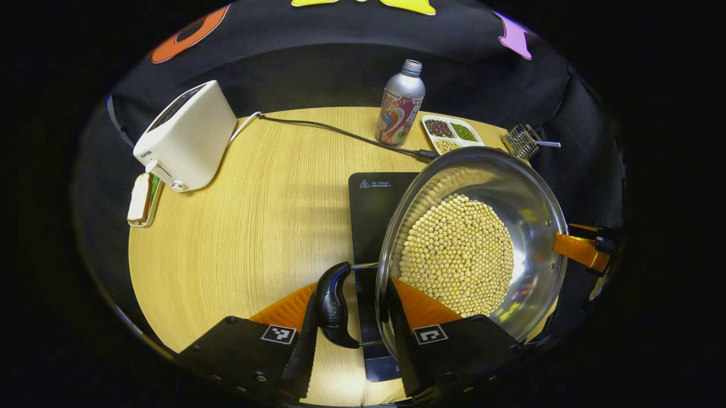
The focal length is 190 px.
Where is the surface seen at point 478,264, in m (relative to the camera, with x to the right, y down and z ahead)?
(0.131, 0.078, 0.170)

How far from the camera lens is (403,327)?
0.245 feet

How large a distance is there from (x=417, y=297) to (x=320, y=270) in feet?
0.571

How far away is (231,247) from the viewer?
24.1 centimetres

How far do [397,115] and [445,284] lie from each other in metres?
0.274

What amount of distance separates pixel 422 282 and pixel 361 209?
124 mm

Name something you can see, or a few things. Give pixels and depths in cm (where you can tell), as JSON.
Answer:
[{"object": "black cable", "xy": [338, 132]}, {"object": "white toaster", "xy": [184, 136]}, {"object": "steel pot", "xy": [530, 214]}, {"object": "black side handle", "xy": [334, 307], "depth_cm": 10.0}, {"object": "metal bottle", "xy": [401, 107], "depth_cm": 24.3}, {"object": "black induction cooktop", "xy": [373, 208]}]

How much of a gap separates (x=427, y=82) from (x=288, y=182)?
411mm

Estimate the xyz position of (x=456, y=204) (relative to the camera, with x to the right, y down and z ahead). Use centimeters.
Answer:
(10.7, 0.0, 19.4)

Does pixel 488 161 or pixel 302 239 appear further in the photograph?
pixel 302 239

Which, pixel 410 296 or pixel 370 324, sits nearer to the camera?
pixel 410 296

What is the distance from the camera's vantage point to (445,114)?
17.22 inches

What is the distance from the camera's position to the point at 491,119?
0.447m

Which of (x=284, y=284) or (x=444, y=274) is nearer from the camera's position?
(x=444, y=274)

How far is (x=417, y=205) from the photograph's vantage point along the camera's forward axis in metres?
0.168

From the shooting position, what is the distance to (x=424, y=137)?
1.197ft

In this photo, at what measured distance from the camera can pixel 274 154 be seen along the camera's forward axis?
31.6 centimetres

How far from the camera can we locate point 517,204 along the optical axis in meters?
0.178
